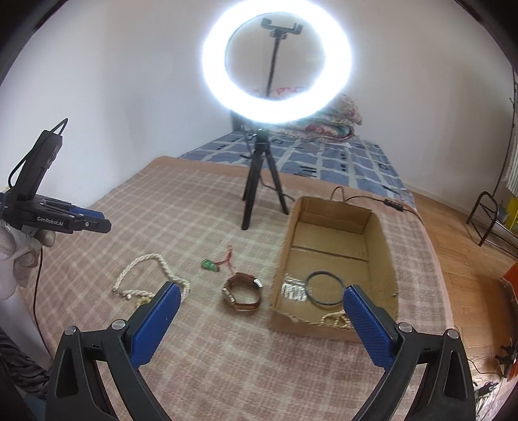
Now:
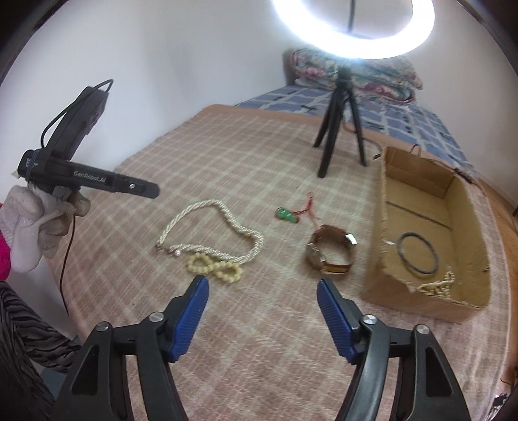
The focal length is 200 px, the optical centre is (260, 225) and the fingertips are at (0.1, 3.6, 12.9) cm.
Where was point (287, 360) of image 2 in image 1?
[210, 375]
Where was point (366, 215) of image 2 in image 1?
[277, 261]
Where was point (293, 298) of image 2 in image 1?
[213, 330]
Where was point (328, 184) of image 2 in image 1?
[248, 236]
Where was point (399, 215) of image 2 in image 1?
[309, 257]
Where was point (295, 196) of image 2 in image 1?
[218, 248]
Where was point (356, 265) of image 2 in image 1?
[264, 303]
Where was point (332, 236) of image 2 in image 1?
[245, 281]
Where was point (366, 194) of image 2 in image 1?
[281, 242]
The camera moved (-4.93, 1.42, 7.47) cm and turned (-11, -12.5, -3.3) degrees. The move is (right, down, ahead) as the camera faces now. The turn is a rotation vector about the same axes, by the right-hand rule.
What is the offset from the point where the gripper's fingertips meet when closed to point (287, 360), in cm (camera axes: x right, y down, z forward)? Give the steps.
In image 1: (210, 375)
Lens distortion: too large to triangulate
Depth ≈ 15.6 cm
Right of the camera ≈ 2.5 cm
Down from the camera ≈ 12.7 cm
Offset = (right, down, depth) - fingertips = (2.5, 12.7, 15.6) - (0.1, 3.6, 12.9) = (2.4, 9.1, 2.7) cm
Would closing now pinch that exact spot? no
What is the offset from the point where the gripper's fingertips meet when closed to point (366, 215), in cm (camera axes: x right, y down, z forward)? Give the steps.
In image 1: (277, 261)
Lens distortion: too large to triangulate
Depth ≈ 26.0 cm
Right of the camera ≈ 15.3 cm
Down from the camera ≈ -1.5 cm
Offset = (right, down, depth) - fingertips = (15.3, -1.5, 26.0) - (0.1, 3.6, 12.9) = (15.2, -5.1, 13.1) cm
Would closing now pinch that exact spot? no
